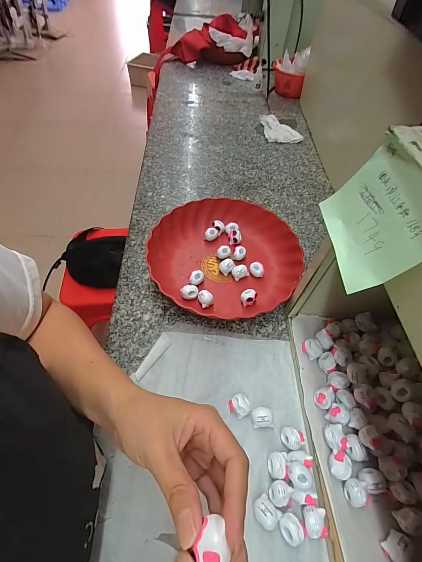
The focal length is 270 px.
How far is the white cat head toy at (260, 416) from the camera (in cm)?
32.3
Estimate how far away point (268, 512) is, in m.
0.263
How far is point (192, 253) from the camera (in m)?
0.426
